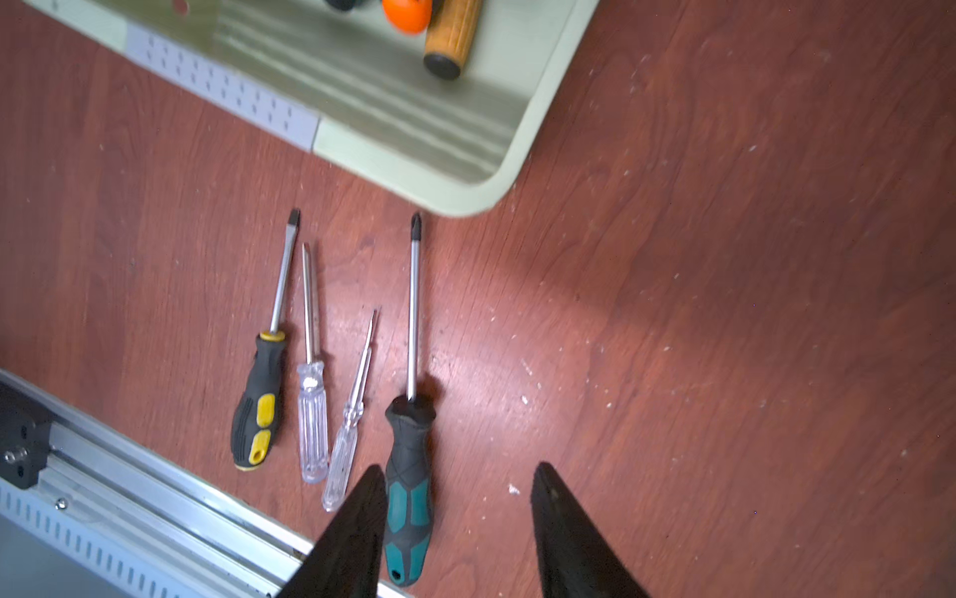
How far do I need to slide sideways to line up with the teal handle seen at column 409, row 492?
Left: 3.3 cm.
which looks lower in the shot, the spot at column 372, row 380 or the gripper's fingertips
The gripper's fingertips.
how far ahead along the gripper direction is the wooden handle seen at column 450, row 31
About 12.3 cm.
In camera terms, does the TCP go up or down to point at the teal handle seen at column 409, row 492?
Down.
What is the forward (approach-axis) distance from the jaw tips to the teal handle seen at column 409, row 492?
About 6.1 cm.
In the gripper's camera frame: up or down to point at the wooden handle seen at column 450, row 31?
Up.
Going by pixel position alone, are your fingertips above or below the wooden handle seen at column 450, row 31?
Below.
